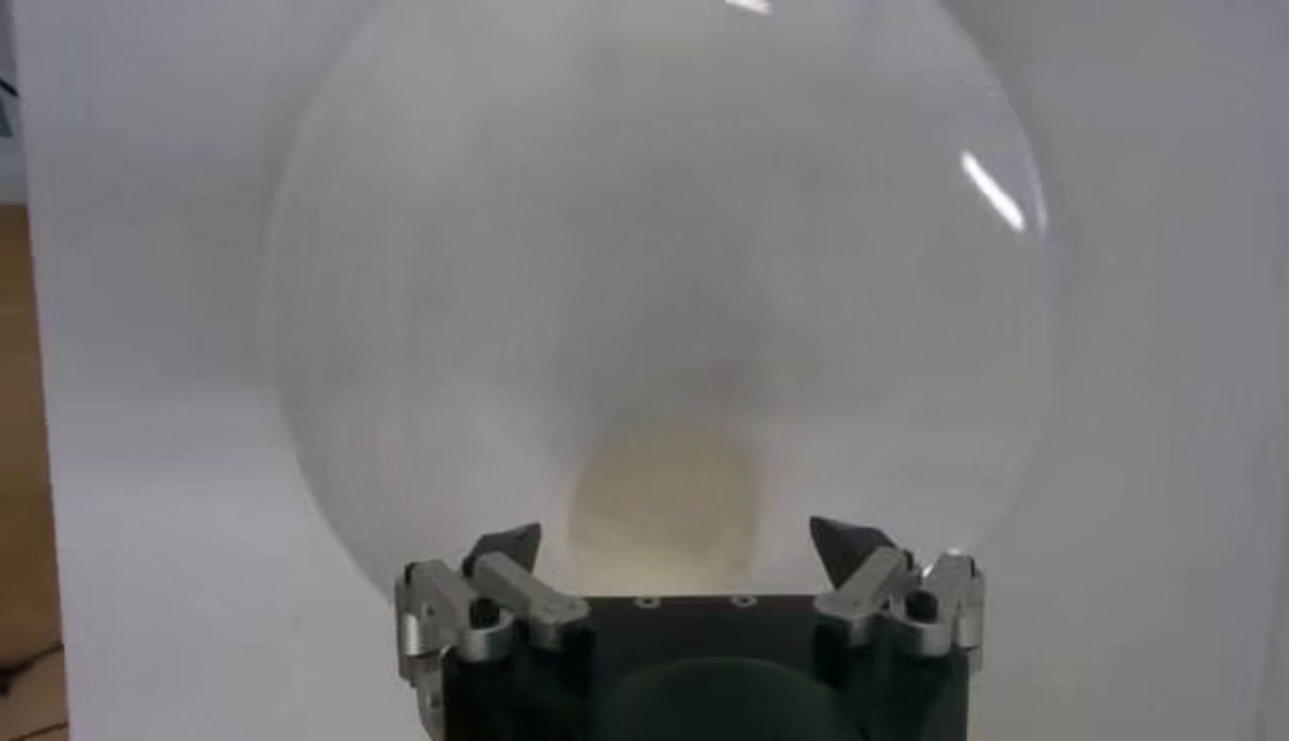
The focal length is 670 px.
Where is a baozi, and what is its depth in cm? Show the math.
Location: (663, 504)
Edges: (573, 508), (756, 508)
Apparent size = 756 - 573 = 183 px
True size: about 8.0 cm
Distance = focal length * true size / apparent size = 670 * 8.0 / 183 = 29.3 cm
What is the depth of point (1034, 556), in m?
0.33
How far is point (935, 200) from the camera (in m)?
0.27
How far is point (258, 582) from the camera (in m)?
0.26
